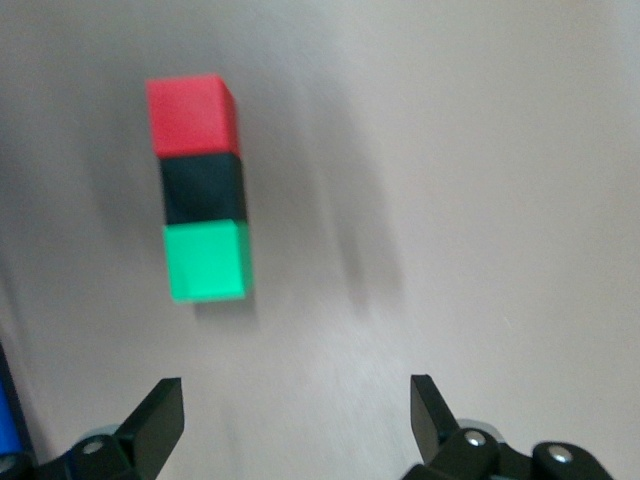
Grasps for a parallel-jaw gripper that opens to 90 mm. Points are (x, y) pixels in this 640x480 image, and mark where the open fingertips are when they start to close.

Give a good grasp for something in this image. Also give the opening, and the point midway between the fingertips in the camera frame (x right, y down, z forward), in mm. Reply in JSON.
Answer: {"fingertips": [[160, 200], [264, 187]], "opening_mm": 57, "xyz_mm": [-60, -26, 210]}

